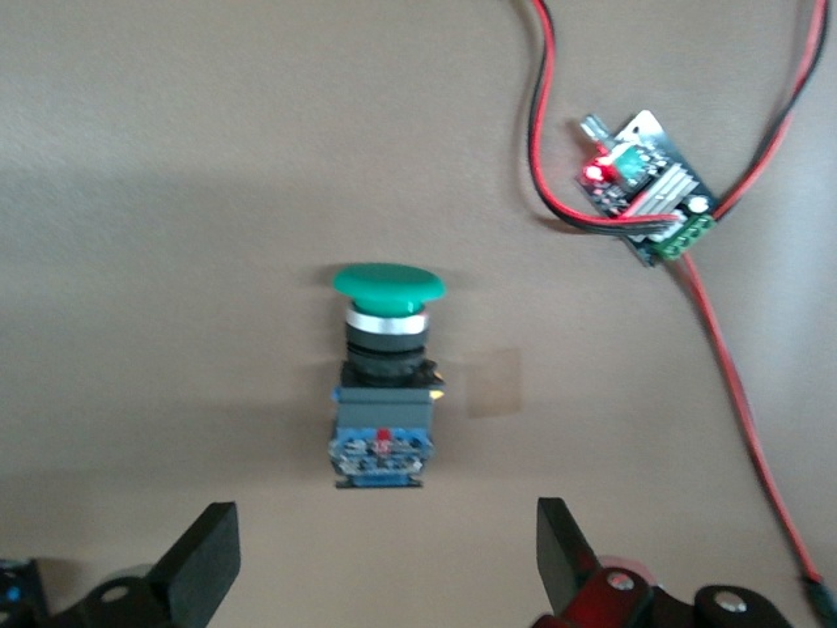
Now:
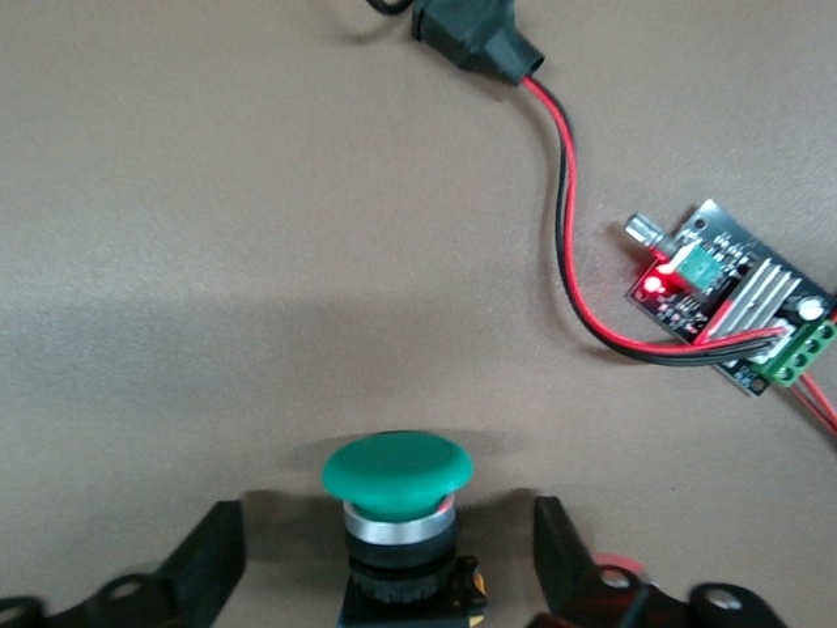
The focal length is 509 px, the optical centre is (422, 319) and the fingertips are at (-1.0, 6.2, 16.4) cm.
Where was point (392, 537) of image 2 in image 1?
[382, 328]
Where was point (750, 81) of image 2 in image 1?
[695, 16]
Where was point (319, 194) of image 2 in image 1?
[340, 57]
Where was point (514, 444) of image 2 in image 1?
[473, 282]
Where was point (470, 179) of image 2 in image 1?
[466, 64]
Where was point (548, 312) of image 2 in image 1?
[513, 184]
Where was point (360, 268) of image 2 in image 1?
[368, 129]
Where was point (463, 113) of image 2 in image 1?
[469, 3]
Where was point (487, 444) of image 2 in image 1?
[452, 280]
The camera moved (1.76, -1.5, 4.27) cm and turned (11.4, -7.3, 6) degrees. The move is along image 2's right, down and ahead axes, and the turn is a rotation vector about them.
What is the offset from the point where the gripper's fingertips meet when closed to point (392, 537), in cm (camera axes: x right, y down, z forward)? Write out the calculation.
Same point in image 1: (382, 328)
Lens distortion: small
With the camera's turn undone = (382, 328) rotated by (-11.4, 7.3, -6) degrees = (453, 432)
Disparity in y = 432 − 537 = -105 px
Pixels from centre = 432 − 319 = 113 px
Depth = (focal length × move down − pixels from centre × move ahead) ÷ disparity = (509 × (-1.5) − 113 × 4.27) ÷ (-105) = (-763.5 − 482.51) ÷ (-105) = -1246.01 ÷ (-105) = 11.9 cm
Right of the camera = (x − centre x) × depth ÷ focal length = (392 − 422) × 11.9 ÷ 509 = -0.7 cm
Down from the camera = (y − centre y) × depth ÷ focal length = (537 − 319) × 11.9 ÷ 509 = 5.1 cm
From the fingertips = (right, down, depth) − fingertips = (-0.7, 5.1, 11.9) − (-1.0, 6.2, 16.4) = (0.3, -1.1, -4.5) cm
Between the fingers? maybe
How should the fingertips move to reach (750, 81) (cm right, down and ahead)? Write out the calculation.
Same point in image 1: (695, 16)
Lens distortion: small
With the camera's turn undone = (695, 16) rotated by (-11.4, 7.3, -6) degrees = (724, 96)
Disparity in x = 724 − 750 = -26 px
Pixels from centre = 724 − 422 = 302 px
Depth = (focal length × move right − pixels from centre × move ahead) ÷ disparity = (509 × 1.76 − 302 × 4.27) ÷ (-26) = (895.84 − 1289.54) ÷ (-26) = -393.7 ÷ (-26) = 15.1 cm
Right of the camera = (x − centre x) × depth ÷ focal length = (750 − 422) × 15.1 ÷ 509 = 9.7 cm
Down from the camera = (y − centre y) × depth ÷ focal length = (81 − 319) × 15.1 ÷ 509 = -7.1 cm
From the fingertips = (right, down, depth) − fingertips = (9.7, -7.1, 15.1) − (-1.0, 6.2, 16.4) = (10.7, -13.3, -1.3) cm
Between the fingers? no
